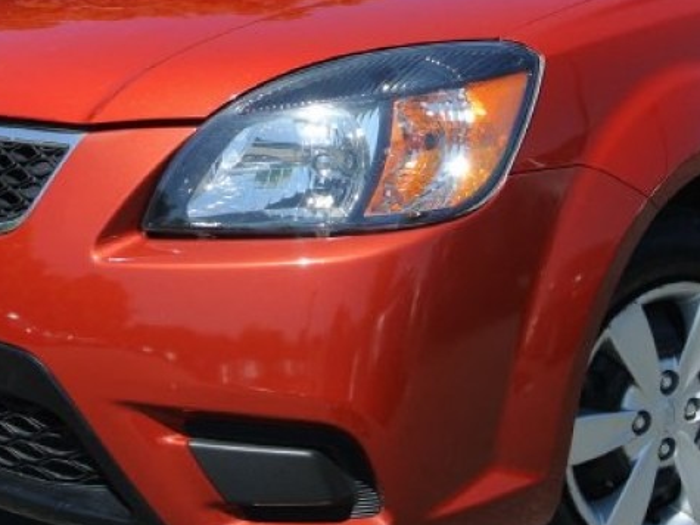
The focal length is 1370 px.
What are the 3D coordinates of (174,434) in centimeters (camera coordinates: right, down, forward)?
(-25, 24, 197)

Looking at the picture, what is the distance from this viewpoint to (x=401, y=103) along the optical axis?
1.99 meters

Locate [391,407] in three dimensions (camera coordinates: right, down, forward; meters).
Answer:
(0.06, 0.20, 1.91)

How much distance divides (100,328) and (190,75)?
40 cm

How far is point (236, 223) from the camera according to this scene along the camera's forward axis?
194 cm

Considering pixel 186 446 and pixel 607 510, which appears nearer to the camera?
pixel 186 446

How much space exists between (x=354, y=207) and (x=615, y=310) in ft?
1.80

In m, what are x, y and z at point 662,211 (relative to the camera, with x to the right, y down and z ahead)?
(0.54, -0.09, 2.34)

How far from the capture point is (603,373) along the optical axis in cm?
230

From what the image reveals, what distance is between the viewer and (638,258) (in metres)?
2.25

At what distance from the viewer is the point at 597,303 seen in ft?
6.91

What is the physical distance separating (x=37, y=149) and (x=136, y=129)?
165 mm

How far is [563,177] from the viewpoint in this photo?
6.77 ft

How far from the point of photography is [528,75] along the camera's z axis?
2.07 meters

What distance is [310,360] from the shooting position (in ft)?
6.17

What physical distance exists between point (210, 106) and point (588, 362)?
0.71m

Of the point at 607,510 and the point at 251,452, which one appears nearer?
the point at 251,452

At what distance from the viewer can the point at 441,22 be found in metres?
2.15

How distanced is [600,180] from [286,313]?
1.85 feet

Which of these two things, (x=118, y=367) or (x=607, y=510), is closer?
(x=118, y=367)

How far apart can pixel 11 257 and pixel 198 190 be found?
0.30 m
